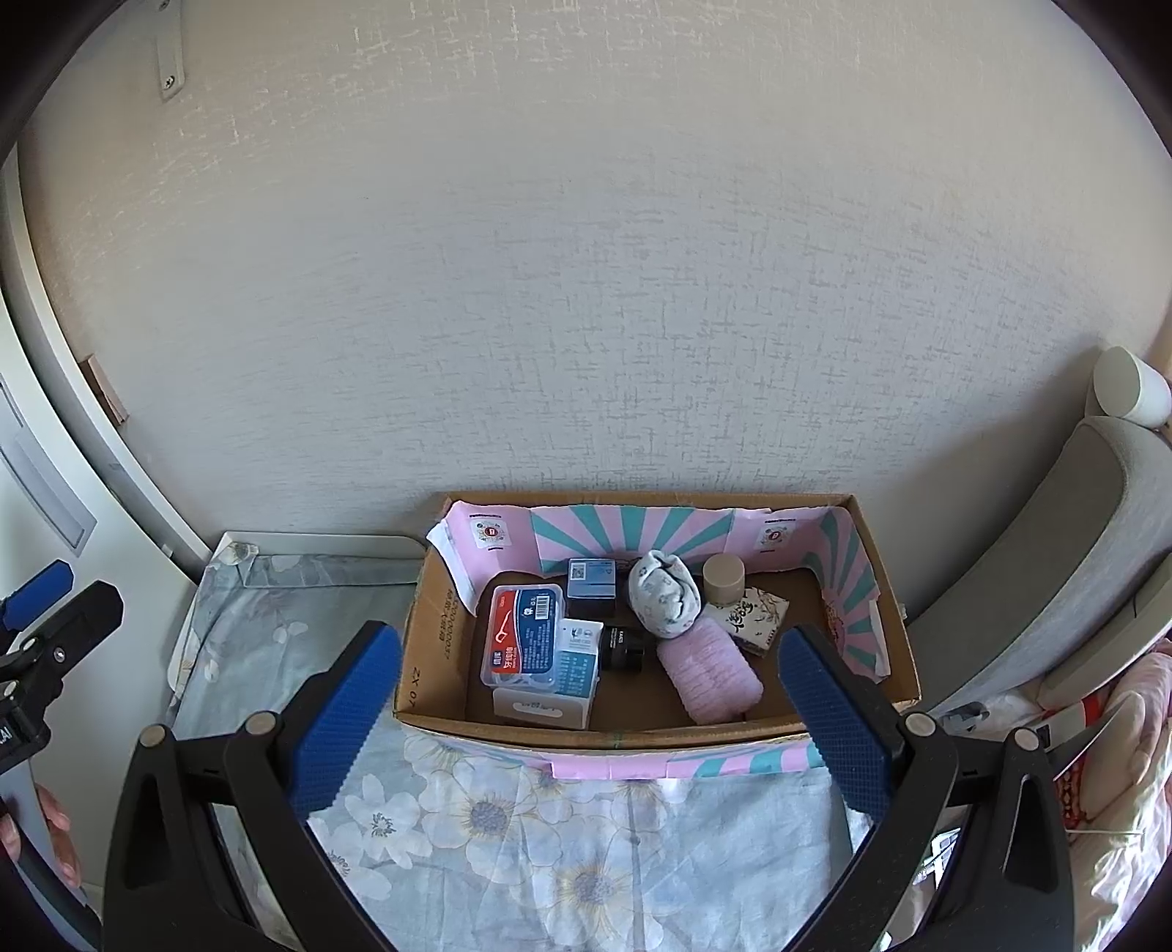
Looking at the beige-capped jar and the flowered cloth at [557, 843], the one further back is the beige-capped jar.
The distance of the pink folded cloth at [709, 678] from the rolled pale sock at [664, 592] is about 6.5 cm.
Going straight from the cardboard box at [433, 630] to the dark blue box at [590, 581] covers 11.6 cm.
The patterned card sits 30.1 cm from the camera.
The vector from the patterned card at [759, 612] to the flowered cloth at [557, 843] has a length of 21.3 cm.
